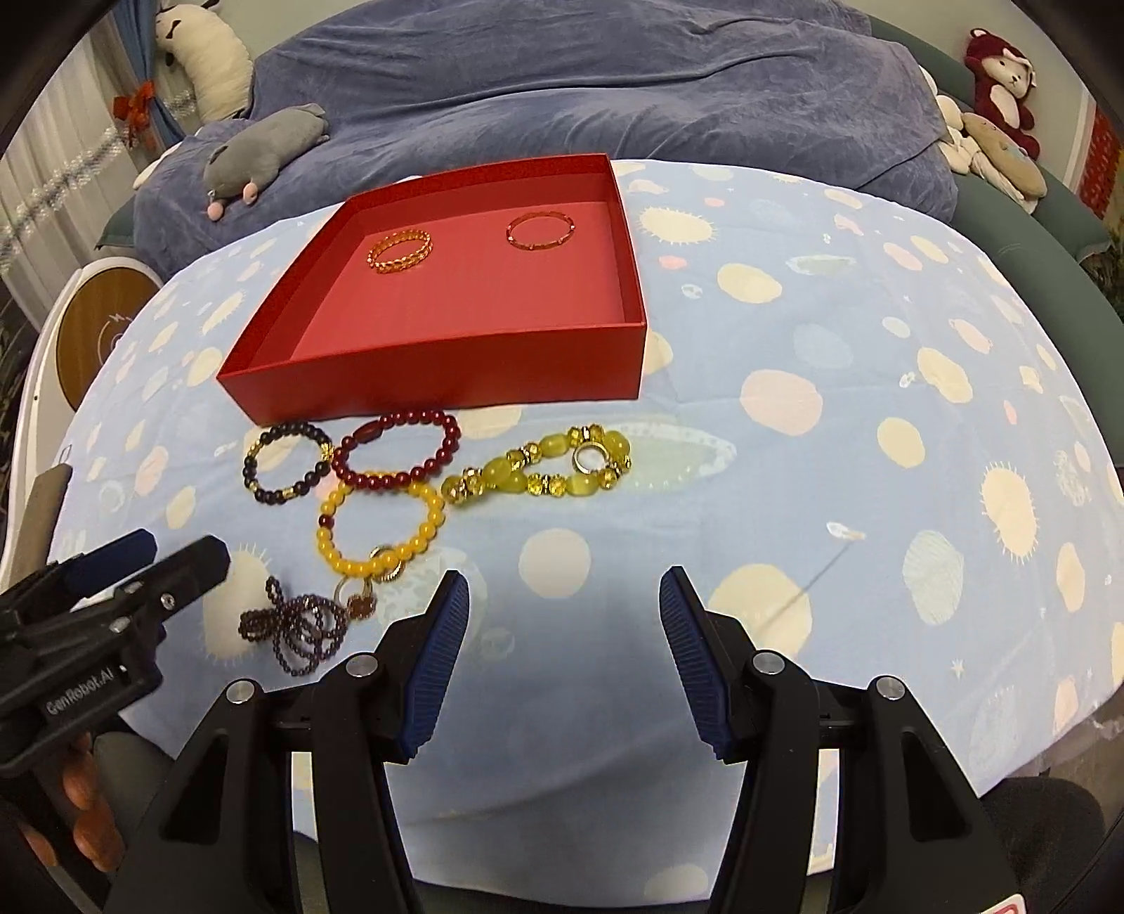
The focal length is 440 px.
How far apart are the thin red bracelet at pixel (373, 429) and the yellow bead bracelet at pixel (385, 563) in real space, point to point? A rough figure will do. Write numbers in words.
eight centimetres

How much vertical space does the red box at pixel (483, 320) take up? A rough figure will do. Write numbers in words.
five centimetres

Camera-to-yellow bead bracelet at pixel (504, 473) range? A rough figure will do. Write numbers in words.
eighteen centimetres

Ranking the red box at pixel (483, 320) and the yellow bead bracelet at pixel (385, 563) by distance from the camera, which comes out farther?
the red box

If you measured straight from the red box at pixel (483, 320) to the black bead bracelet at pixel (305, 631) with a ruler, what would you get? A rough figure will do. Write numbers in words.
twenty centimetres

